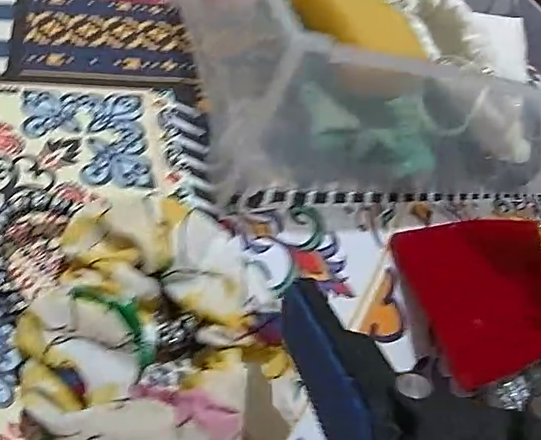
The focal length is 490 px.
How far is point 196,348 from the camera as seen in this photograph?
140 mm

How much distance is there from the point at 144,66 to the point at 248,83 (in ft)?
0.28

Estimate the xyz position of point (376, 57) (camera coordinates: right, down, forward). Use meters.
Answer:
(0.035, -0.048, 0.145)

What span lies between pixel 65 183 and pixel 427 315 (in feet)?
0.47

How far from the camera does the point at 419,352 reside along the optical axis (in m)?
0.18

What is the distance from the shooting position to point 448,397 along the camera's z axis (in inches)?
3.21

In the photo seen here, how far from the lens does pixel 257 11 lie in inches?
5.90

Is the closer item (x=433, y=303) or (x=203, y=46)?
(x=433, y=303)

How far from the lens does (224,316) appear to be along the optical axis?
0.14m

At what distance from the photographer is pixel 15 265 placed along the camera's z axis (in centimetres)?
14.1

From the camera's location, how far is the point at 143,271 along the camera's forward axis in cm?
13.9

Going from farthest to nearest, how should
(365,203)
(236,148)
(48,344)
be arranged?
1. (365,203)
2. (236,148)
3. (48,344)

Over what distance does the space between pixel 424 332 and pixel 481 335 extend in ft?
0.09

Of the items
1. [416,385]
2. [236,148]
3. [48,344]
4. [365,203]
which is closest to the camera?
[416,385]

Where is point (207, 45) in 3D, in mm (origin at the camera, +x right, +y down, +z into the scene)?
(-26, -75, 203)

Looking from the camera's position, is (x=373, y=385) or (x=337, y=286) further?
(x=337, y=286)

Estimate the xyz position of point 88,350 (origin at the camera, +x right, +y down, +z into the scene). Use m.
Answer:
(-0.044, 0.034, 0.115)

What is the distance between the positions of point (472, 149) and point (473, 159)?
0.035 feet

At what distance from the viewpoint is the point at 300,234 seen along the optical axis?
0.634 ft

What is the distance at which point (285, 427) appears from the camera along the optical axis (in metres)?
0.15

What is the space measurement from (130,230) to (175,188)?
0.155 ft

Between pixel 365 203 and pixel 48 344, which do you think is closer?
pixel 48 344

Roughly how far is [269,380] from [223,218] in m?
0.07
